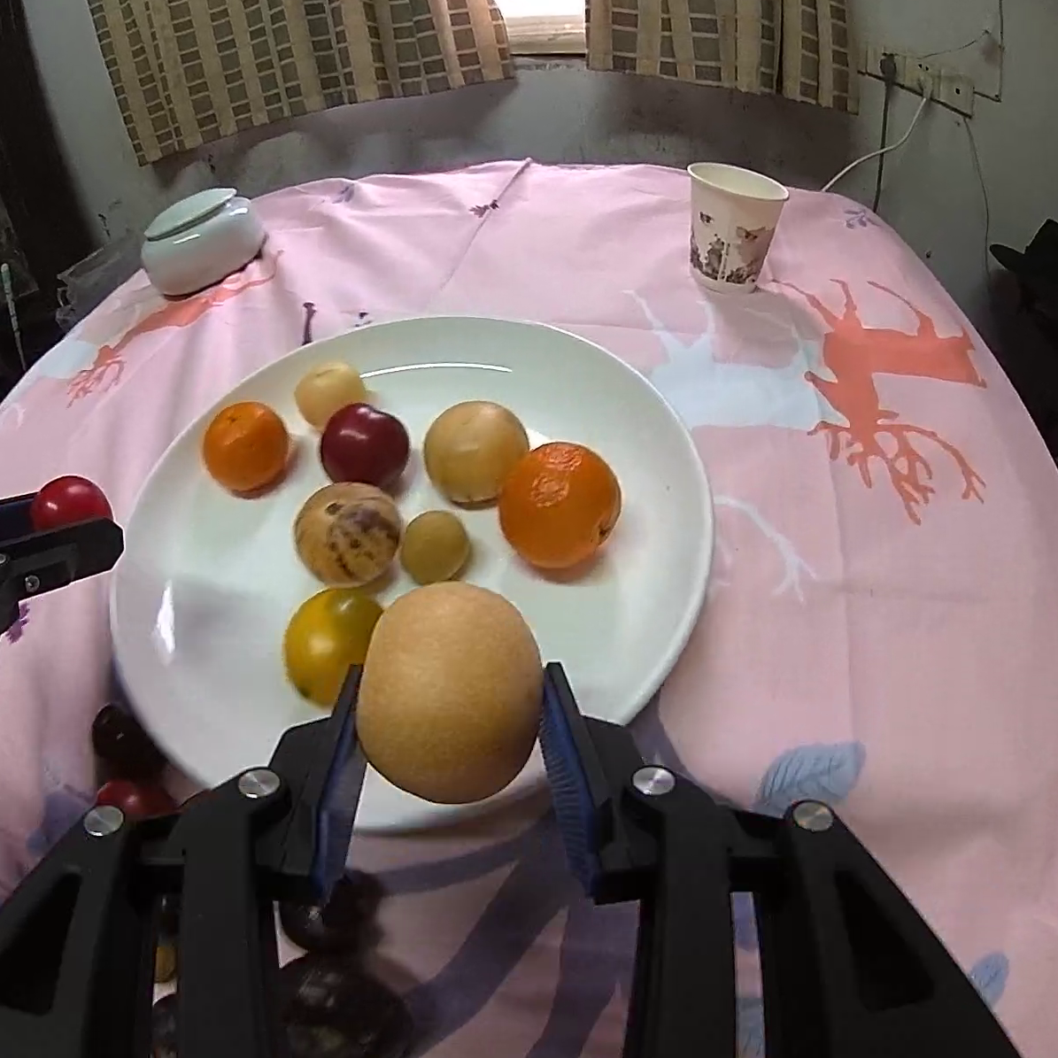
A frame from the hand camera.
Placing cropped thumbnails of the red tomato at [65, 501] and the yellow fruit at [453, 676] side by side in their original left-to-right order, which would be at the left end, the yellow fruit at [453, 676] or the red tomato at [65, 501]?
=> The red tomato.
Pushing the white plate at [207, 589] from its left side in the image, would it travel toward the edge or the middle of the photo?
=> The middle.
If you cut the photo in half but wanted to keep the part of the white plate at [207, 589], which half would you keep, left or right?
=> Left.
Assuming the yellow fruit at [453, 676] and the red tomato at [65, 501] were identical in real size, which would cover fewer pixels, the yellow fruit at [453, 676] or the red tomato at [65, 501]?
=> The red tomato.
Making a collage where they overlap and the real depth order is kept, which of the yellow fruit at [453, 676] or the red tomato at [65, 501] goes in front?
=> The yellow fruit.
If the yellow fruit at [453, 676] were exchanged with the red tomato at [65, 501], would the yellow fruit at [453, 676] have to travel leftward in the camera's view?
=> Yes.
